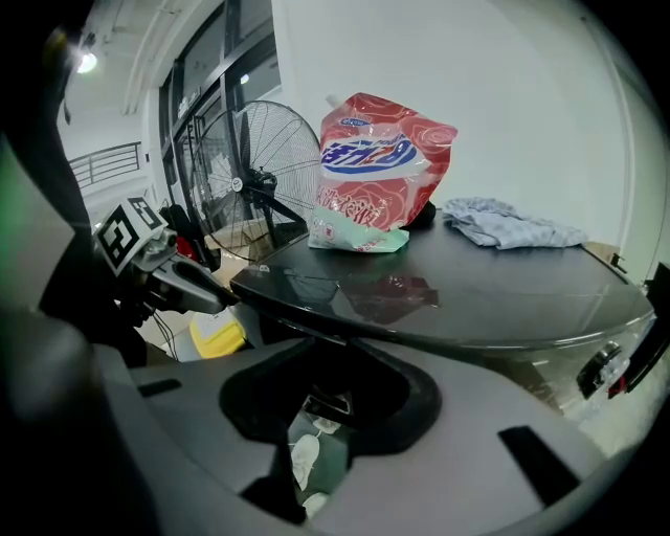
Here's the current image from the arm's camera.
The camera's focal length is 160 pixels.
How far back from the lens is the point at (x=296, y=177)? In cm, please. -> Depth: 63.6 centimetres.
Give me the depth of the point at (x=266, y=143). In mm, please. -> 595 millimetres.
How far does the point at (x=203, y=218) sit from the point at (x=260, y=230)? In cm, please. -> I get 175.8 centimetres.
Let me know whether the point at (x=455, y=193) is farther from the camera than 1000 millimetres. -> no
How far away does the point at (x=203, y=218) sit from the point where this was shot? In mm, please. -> I'd estimate 2040 millimetres.
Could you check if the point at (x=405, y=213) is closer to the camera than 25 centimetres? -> yes
